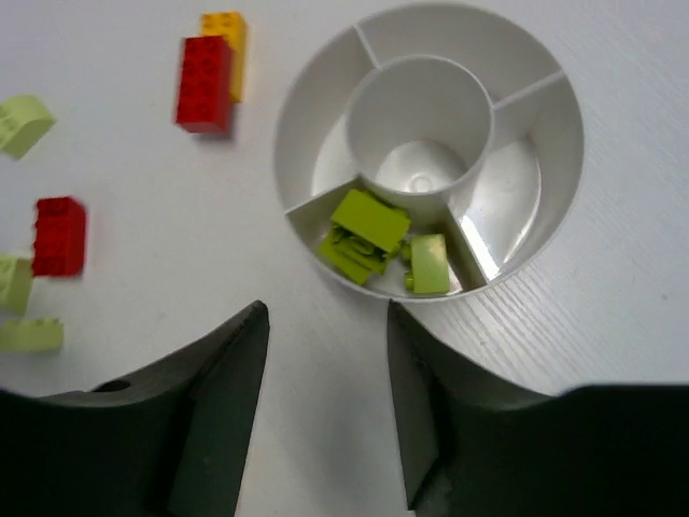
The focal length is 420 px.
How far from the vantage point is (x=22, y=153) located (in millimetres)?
360

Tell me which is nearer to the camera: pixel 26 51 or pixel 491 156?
pixel 491 156

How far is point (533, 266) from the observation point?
0.273 meters

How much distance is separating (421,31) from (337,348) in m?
0.200

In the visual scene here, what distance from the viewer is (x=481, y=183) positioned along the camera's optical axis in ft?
0.856

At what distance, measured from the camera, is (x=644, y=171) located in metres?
0.266

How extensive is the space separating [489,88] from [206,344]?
228mm

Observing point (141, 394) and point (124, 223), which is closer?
point (141, 394)

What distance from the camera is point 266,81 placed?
1.065 ft

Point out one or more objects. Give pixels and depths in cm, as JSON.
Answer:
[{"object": "dish", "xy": [452, 26], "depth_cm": 21.5}, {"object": "central cup", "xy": [420, 120], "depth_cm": 22.7}, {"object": "red brick", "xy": [206, 85], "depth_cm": 28.9}]

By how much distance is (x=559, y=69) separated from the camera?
19.1 cm

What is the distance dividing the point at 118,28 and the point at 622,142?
40.3 cm

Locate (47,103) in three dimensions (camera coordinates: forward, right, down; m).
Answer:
(0.363, -0.259, -0.140)

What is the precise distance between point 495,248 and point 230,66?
225 millimetres

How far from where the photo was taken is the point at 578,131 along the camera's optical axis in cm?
19.2

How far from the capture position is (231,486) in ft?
0.335

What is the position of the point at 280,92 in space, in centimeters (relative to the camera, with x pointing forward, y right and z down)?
(32.2, -4.9, -13.2)

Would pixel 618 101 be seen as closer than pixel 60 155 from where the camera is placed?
Yes
